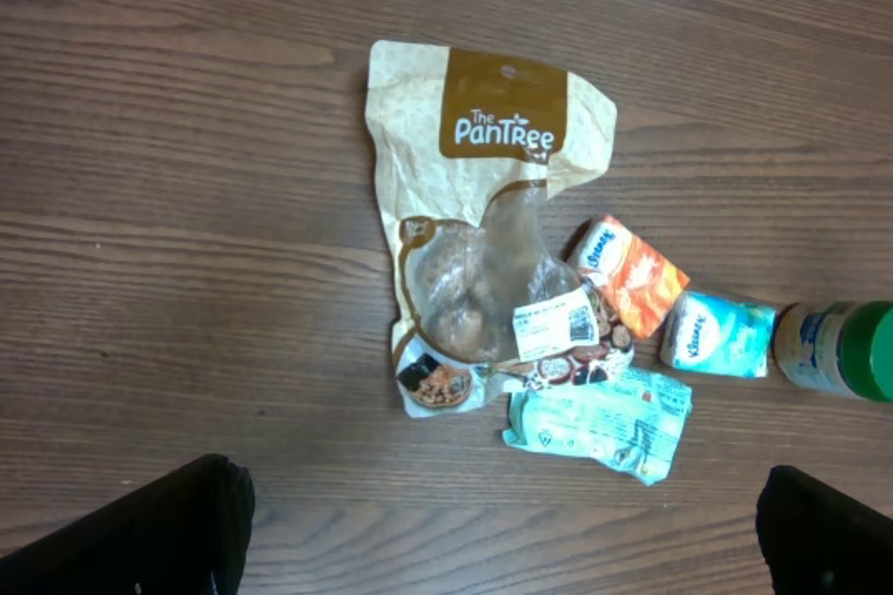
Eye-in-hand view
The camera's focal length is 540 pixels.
Along the camera's viewing axis, the bottle @ (857, 348) is 33.6 centimeters out.
Based on the photo, the length of the teal packet @ (720, 329) is estimated at 7.3 centimeters.
From where the picture was taken, the teal packet @ (720, 329) is about 36.2 centimeters away.
From the image, the width of the teal packet @ (720, 329) is estimated at 5.1 centimeters.
